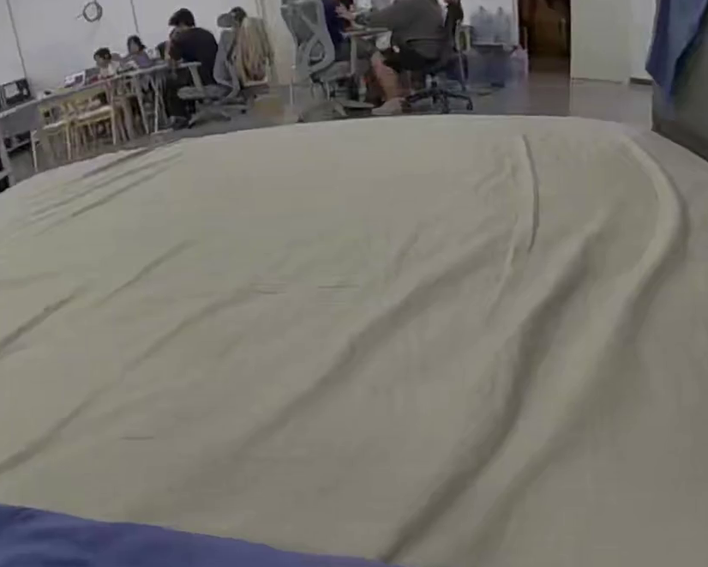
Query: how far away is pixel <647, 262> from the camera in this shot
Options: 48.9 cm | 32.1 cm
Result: 48.9 cm
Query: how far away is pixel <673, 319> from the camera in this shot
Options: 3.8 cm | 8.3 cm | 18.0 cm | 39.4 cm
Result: 39.4 cm
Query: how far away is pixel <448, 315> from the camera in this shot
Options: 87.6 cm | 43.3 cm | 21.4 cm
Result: 43.3 cm
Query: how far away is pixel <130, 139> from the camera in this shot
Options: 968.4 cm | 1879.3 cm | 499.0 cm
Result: 499.0 cm
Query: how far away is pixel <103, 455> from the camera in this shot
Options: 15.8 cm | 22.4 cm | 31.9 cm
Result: 31.9 cm
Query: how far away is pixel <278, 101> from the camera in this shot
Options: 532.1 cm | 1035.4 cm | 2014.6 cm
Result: 532.1 cm
